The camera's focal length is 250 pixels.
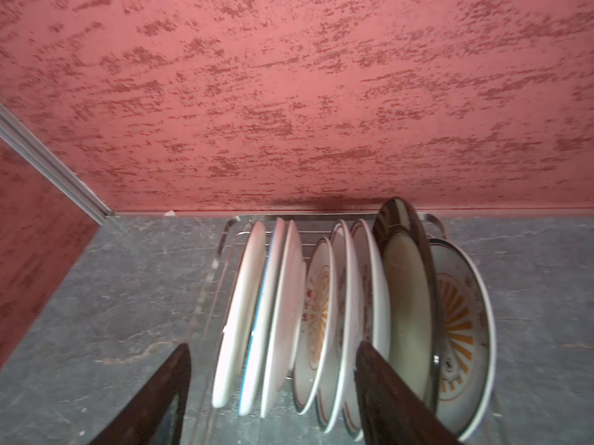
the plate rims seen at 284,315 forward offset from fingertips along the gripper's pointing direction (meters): 0.093
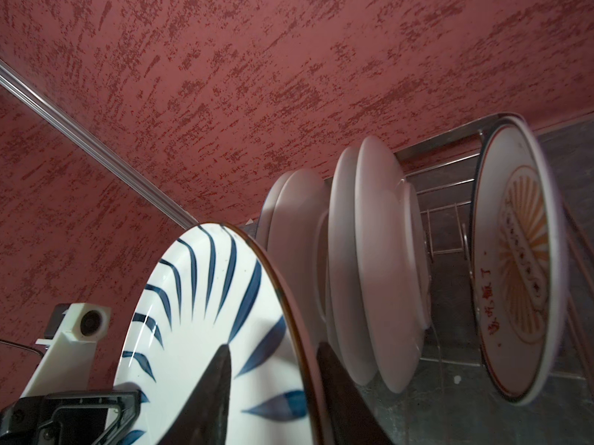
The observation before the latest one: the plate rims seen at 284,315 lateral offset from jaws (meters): right by 0.015
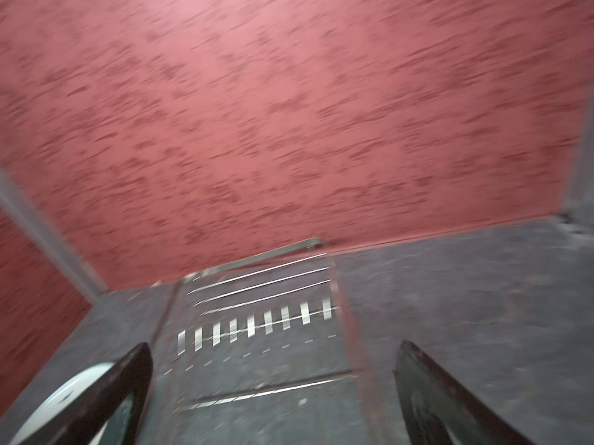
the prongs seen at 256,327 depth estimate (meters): 0.488
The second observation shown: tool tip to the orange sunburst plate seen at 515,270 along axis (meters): 0.084
